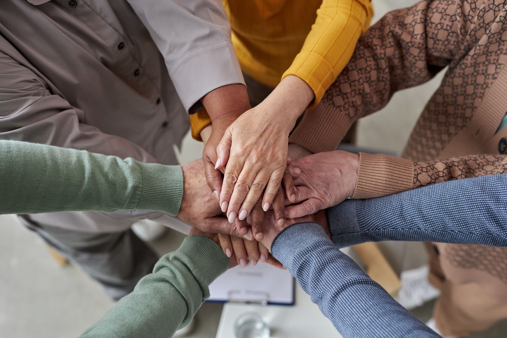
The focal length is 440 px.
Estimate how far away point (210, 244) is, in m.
0.738
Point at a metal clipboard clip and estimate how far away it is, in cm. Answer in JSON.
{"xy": [248, 297], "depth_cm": 98.2}
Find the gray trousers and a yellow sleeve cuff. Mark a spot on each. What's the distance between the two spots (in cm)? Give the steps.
Gray trousers: at (101, 254), depth: about 100.7 cm
Yellow sleeve cuff: at (198, 123), depth: about 79.0 cm
Gap across the image: about 37.2 cm
Depth gap = 100.7 - 79.0 = 21.7 cm
Distance = sqrt(gap across the image^2 + depth gap^2) = sqrt(37.2^2 + 21.7^2) = 43.1 cm
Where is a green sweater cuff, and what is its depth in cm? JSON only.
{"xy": [203, 258], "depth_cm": 71.2}
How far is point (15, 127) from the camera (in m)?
0.648
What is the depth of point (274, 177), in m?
0.695
